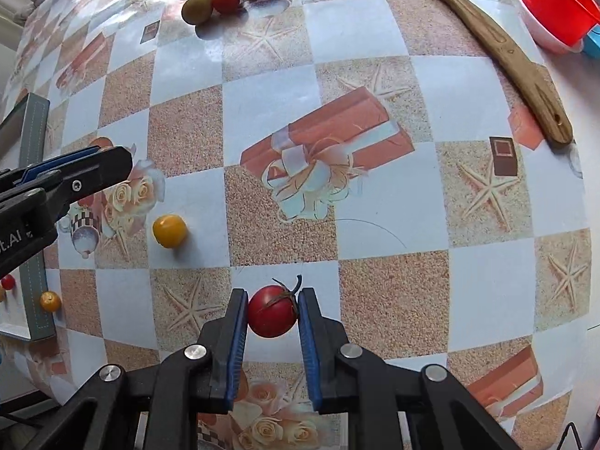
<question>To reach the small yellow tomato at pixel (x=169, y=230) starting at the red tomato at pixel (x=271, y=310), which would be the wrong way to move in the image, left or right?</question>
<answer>right</answer>
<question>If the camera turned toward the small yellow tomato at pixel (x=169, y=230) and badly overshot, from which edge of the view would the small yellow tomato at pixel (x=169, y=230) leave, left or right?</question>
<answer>right</answer>
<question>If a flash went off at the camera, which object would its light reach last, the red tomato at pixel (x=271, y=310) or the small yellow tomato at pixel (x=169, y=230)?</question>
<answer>the small yellow tomato</answer>
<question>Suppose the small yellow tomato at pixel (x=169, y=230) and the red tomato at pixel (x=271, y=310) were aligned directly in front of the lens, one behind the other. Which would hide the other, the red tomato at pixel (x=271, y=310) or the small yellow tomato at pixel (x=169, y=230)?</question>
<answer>the red tomato</answer>
